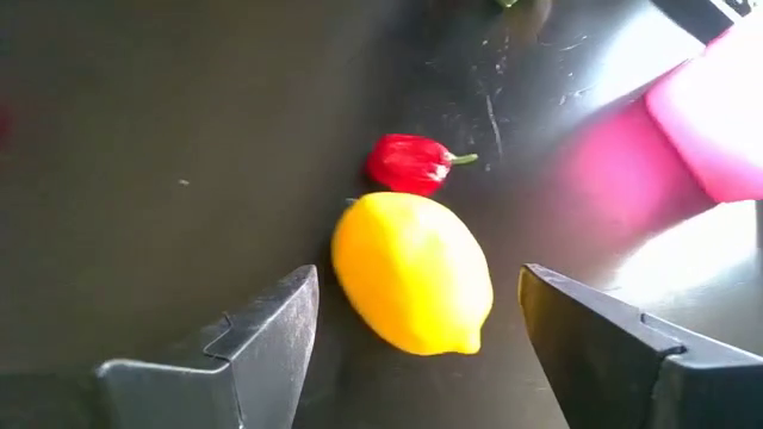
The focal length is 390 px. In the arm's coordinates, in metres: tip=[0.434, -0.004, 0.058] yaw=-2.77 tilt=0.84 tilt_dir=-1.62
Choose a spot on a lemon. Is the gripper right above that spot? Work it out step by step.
Lemon: at (413, 274)
Going straight down, the gripper lands at: (380, 300)
Offset right in the image ≈ 0.008 m
Offset up in the image ≈ 0.008 m
Image right, in the arm's axes = (cos(yaw), sin(yaw)) = (cos(-2.77), sin(-2.77)) = (-0.932, -0.363)
Image up, in the arm's axes = (-sin(yaw), cos(yaw)) = (0.363, -0.932)
Move = offset right · image right + offset up · image up = 0.008 · (-0.932, -0.363) + 0.008 · (0.363, -0.932) = (-0.005, -0.010) m
Target = tip + move = (0.434, -0.004) + (-0.005, -0.010) = (0.429, -0.014) m
Distance to move = √((-0.005)² + (-0.010)²) = 0.011 m
Lined up (within 0.02 m)? 0.011 < 0.02, so yes
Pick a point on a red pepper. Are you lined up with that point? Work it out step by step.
Red pepper: at (409, 161)
Going straight down, the gripper lands at: (380, 300)
Offset right in the image ≈ 0.018 m
Offset up in the image ≈ 0.065 m
Image right, in the arm's axes = (cos(yaw), sin(yaw)) = (cos(-2.77), sin(-2.77)) = (-0.932, -0.363)
Image up, in the arm's axes = (-sin(yaw), cos(yaw)) = (0.363, -0.932)
Move = offset right · image right + offset up · image up = 0.018 · (-0.932, -0.363) + 0.065 · (0.363, -0.932) = (0.007, -0.067) m
Target = tip + move = (0.434, -0.004) + (0.007, -0.067) = (0.441, -0.071) m
Distance to move = √(0.007² + (-0.067)²) = 0.067 m
Lined up (within 0.02 m)? 0.067 ≥ 0.02, so no
